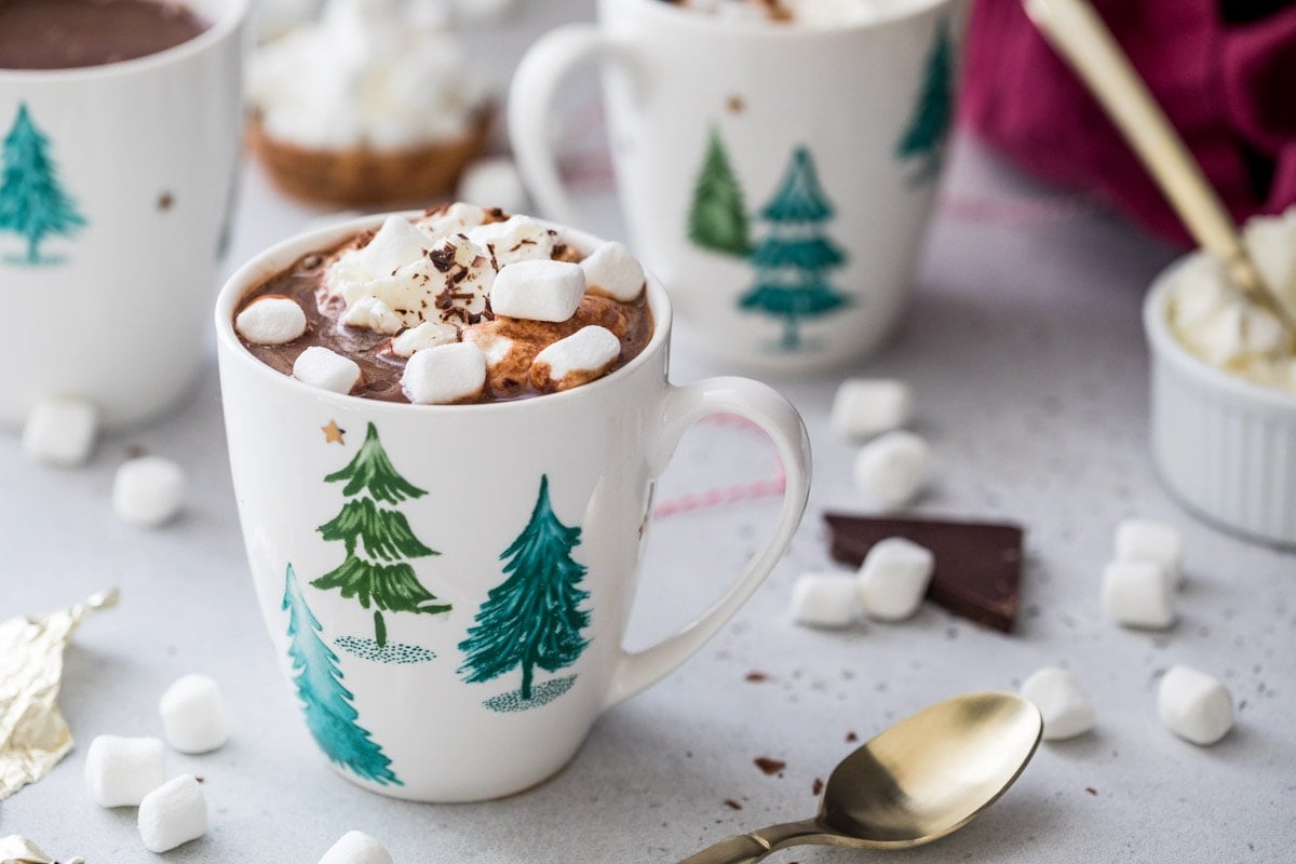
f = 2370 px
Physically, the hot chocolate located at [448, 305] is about 0.08 meters in length.
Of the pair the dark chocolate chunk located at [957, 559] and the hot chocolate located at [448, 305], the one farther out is the dark chocolate chunk.
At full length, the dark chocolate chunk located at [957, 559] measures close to 0.05 meters.
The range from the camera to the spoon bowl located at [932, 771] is 0.46 meters.
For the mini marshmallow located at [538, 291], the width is 0.01 meters.
